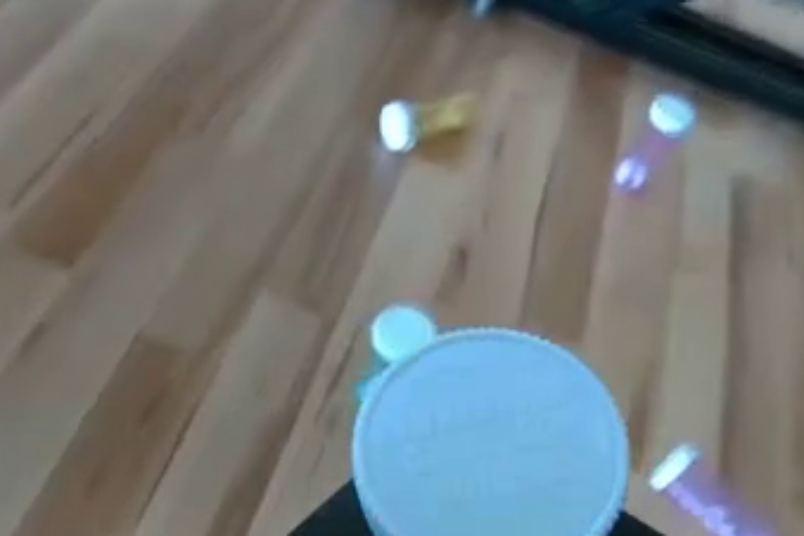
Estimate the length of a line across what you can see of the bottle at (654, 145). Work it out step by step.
True span ≈ 6.7 cm
Edges: (630, 191), (681, 97)
Apparent span = √((681 - 630)² + (191 - 97)²) = 107 px
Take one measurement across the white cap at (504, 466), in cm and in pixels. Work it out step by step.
True span ≈ 2.7 cm
Edges: (354, 466), (627, 466)
Apparent span = 627 - 354 = 273 px
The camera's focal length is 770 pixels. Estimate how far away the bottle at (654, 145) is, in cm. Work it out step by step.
Distance = focal length × true span / apparent span = 770 × 6.7 / 107 = 48.2 cm
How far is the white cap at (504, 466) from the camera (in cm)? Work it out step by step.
Distance = focal length × true span / apparent span = 770 × 2.7 / 273 = 7.6 cm
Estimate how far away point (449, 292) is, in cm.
43.3
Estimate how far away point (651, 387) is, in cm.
43.2
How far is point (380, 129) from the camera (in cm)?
48.9
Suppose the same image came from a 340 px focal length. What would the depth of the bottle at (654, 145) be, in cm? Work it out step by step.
Distance = focal length × true span / apparent span = 340 × 6.7 / 107 = 21.3 cm
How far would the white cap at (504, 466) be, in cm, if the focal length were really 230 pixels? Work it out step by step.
Distance = focal length × true span / apparent span = 230 × 2.7 / 273 = 2.3 cm
